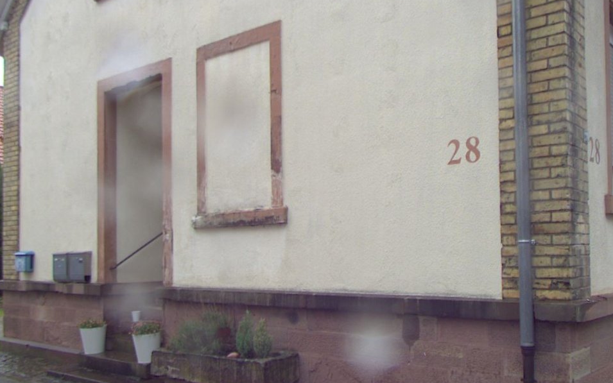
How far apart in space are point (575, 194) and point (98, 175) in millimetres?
6360

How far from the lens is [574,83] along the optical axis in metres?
4.92

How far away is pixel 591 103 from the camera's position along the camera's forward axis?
5362 millimetres

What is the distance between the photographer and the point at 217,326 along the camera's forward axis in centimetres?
656

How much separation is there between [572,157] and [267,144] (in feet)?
10.3

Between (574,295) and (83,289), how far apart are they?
6.59m

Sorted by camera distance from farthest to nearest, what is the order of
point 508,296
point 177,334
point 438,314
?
point 177,334
point 438,314
point 508,296

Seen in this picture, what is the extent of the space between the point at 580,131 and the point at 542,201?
2.03 feet

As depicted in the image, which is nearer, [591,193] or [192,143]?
[591,193]

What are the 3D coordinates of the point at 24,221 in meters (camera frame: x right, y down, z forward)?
(-4.58, 0.47, 10.24)

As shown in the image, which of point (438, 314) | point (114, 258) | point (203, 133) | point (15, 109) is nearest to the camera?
point (438, 314)

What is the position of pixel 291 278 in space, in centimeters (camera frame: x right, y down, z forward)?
(-15, 86, 646)

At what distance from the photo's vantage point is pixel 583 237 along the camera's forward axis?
488 cm

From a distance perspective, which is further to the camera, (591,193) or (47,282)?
(47,282)

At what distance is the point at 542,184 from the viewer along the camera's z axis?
4848mm

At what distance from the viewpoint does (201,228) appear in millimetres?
7379

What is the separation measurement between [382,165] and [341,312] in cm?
138

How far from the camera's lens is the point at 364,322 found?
583 centimetres

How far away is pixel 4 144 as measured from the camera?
1069 cm

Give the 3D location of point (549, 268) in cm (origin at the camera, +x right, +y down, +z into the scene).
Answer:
(182, 56, 478)

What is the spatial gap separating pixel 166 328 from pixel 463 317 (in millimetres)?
3777

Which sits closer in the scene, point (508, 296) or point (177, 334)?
point (508, 296)

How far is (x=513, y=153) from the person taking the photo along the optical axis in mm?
5034
